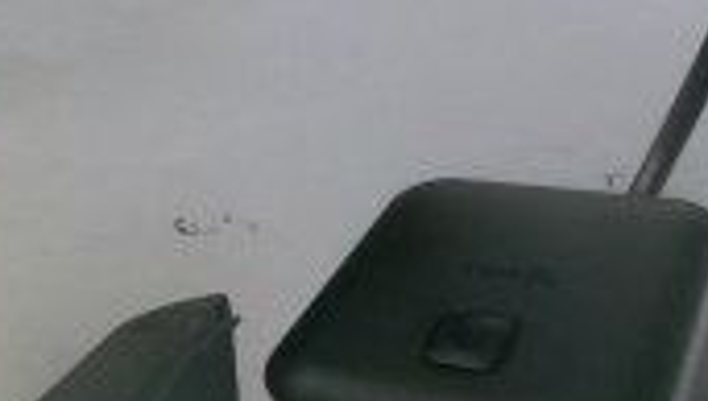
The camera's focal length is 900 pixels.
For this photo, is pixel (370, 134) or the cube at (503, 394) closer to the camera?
The cube at (503, 394).
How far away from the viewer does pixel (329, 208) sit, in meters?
Approx. 0.276 meters.
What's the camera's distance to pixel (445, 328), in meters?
Approx. 0.131 meters.
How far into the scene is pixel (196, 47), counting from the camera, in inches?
Approx. 16.0 inches.
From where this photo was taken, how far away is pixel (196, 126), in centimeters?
Approx. 34.2 centimeters.
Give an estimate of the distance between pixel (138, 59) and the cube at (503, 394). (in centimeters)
Approx. 31.9 centimeters.
